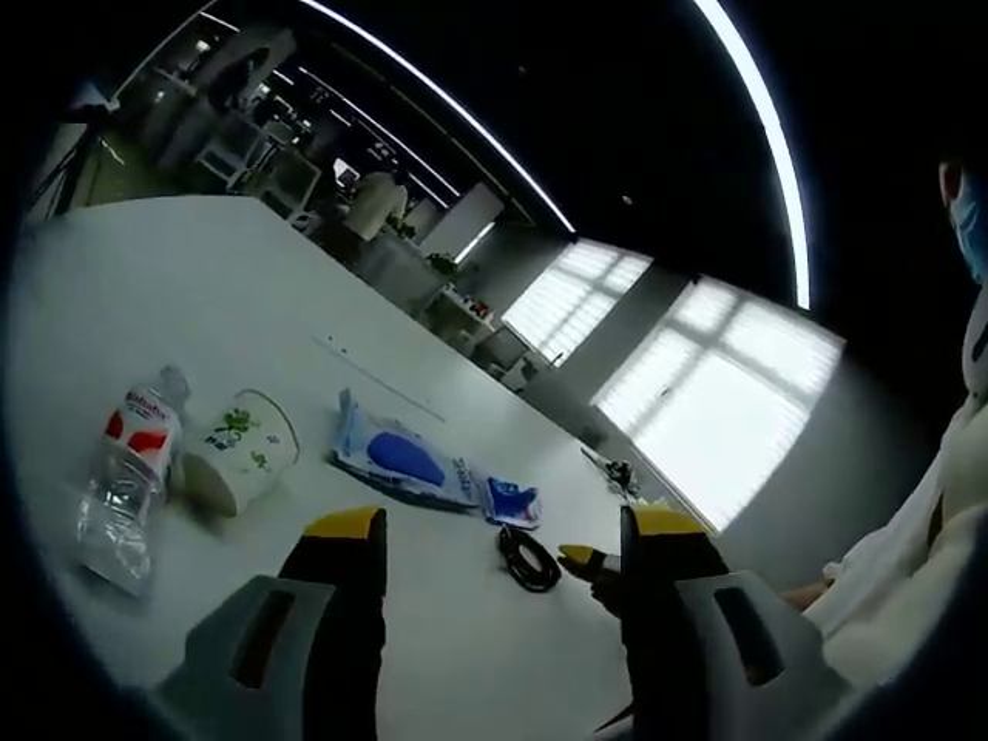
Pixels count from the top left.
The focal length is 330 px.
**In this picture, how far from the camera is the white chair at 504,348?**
337.5 centimeters

